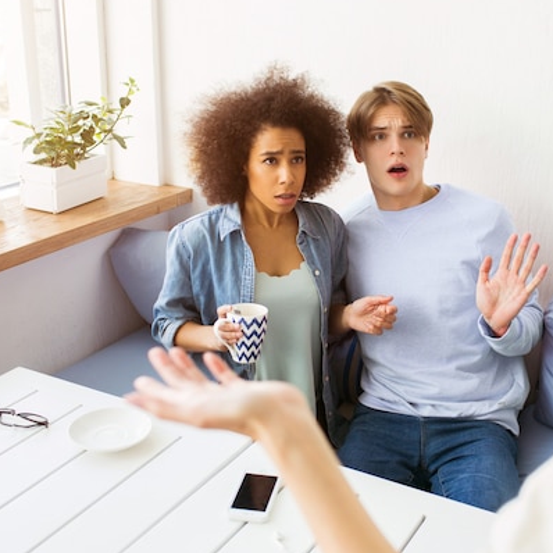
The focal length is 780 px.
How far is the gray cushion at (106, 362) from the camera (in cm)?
241.6
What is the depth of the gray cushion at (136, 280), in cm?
252.7
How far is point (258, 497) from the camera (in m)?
1.325
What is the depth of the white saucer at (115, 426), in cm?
152.9
